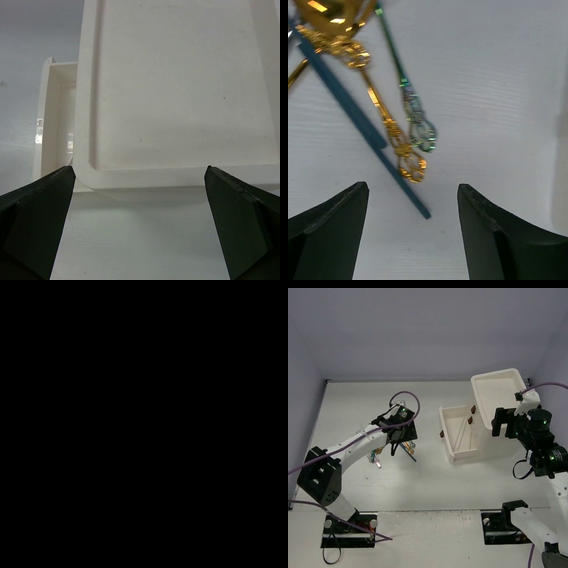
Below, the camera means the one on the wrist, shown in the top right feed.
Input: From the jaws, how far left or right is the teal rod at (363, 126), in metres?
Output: 0.046 to the left
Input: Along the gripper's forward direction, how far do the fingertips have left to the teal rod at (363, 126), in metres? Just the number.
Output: 0.079
